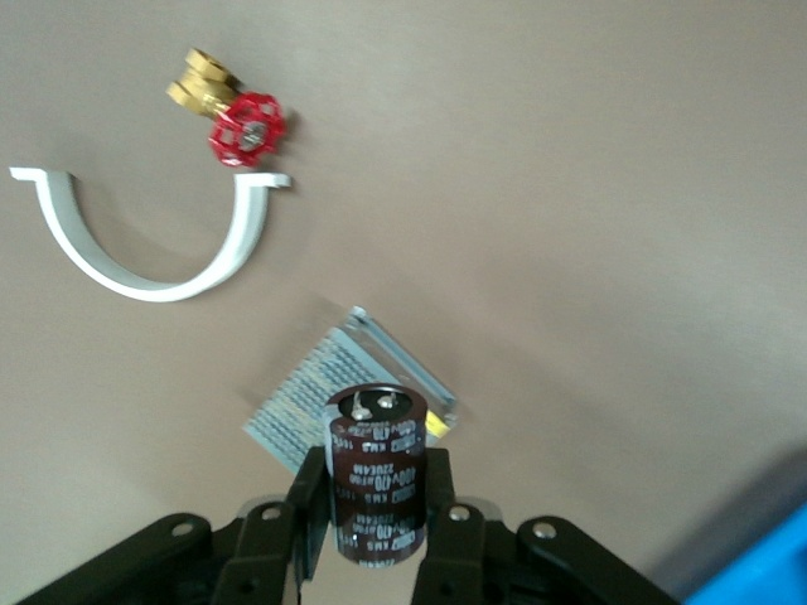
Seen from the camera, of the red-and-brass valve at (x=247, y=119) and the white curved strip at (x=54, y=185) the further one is the white curved strip.
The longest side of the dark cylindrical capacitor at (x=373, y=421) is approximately 5.2 centimetres.
